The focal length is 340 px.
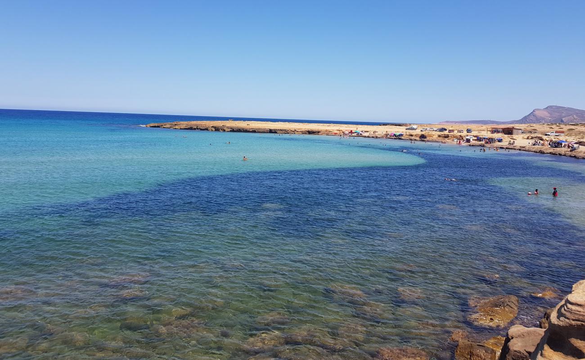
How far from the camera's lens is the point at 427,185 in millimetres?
46750

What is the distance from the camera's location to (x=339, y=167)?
61531 millimetres

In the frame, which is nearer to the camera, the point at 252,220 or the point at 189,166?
the point at 252,220

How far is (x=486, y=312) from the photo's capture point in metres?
15.9

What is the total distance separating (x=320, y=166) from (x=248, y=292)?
45081 mm

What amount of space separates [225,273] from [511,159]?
81751 millimetres

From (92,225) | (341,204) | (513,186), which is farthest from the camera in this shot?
(513,186)

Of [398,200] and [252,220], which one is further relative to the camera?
[398,200]

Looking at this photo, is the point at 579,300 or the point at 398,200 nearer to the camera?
the point at 579,300

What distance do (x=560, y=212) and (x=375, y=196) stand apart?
1817cm

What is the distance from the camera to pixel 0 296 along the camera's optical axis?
16.1 m

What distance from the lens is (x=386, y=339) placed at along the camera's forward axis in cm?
1394

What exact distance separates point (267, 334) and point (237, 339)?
4.09ft

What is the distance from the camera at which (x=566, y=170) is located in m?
61.7

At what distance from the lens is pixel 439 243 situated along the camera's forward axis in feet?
80.3

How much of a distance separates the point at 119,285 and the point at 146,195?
63.3 feet

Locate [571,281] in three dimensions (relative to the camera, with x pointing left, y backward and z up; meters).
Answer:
(-15.90, -19.16, -5.80)

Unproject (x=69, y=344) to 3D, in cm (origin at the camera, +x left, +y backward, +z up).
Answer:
(875, -1317, -646)

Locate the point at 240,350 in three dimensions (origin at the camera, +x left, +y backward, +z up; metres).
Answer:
(2.03, -13.13, -6.67)

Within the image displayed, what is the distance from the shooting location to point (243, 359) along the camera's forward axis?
1266 centimetres

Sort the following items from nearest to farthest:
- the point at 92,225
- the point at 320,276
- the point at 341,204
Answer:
the point at 320,276, the point at 92,225, the point at 341,204

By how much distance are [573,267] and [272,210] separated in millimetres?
22198

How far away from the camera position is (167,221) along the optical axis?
89.9 ft
